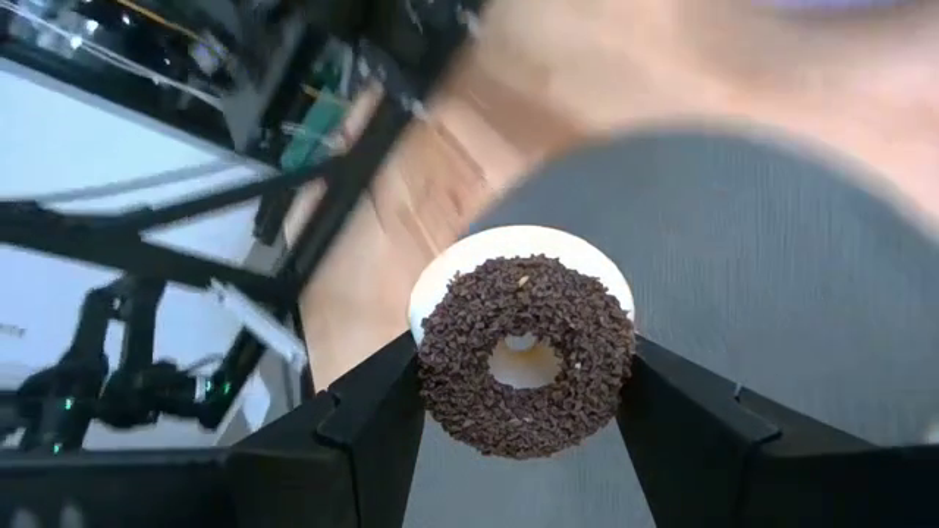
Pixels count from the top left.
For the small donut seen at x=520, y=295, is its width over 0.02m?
Yes.
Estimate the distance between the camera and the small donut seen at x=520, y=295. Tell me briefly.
It's 0.086m away.
